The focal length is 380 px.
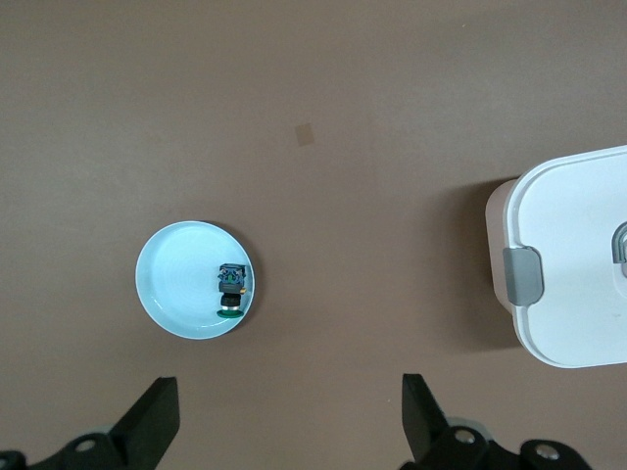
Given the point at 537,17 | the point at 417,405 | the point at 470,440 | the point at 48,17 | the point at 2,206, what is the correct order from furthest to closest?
the point at 2,206 > the point at 48,17 > the point at 537,17 > the point at 417,405 > the point at 470,440

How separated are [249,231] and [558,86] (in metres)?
0.488

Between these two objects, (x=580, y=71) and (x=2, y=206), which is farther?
(x=2, y=206)

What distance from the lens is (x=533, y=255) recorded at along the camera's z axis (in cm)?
40.4

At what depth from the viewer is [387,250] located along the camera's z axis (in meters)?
0.572

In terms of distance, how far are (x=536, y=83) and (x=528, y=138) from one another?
7.5 centimetres

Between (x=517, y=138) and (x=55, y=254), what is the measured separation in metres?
0.729

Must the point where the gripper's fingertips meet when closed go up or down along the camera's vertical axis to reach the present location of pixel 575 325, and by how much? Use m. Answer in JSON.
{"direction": "down", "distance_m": 0.032}

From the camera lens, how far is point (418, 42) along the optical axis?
529mm

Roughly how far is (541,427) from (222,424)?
51.2 cm

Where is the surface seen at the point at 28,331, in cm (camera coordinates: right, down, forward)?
(-47.8, 15.3, 62.5)

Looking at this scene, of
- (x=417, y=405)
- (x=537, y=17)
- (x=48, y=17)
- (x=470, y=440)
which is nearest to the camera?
(x=470, y=440)

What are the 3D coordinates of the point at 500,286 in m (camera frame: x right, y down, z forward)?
(0.234, 0.060, 0.482)

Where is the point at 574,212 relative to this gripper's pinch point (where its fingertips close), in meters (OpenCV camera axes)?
(0.281, -0.090, 0.231)

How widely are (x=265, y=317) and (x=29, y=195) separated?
419 millimetres

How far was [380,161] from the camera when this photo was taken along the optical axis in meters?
0.554

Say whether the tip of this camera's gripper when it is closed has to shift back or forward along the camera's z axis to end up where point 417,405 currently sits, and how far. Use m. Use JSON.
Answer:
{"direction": "back", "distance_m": 0.041}

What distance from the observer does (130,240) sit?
1.946 ft

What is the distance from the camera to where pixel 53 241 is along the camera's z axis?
601 millimetres

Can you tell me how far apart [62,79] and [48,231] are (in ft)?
0.769

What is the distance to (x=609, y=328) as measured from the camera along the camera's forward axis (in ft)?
1.349

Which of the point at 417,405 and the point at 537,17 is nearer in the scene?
the point at 417,405

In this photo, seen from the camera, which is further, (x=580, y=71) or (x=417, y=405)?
(x=580, y=71)

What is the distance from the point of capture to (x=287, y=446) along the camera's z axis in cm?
62.6

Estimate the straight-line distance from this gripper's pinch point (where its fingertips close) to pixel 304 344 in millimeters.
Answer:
448

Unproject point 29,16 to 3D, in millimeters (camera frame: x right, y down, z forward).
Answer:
(-421, -328, 555)

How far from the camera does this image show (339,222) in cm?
57.0
